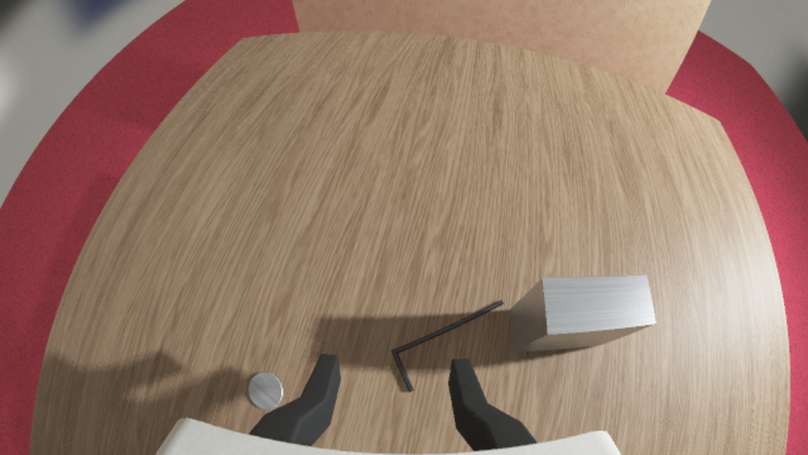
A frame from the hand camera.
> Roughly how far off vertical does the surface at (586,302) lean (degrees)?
90
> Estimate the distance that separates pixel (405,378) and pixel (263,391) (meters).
0.084
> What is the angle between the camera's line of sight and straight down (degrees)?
30
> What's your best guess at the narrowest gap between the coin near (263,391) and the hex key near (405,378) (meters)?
0.068
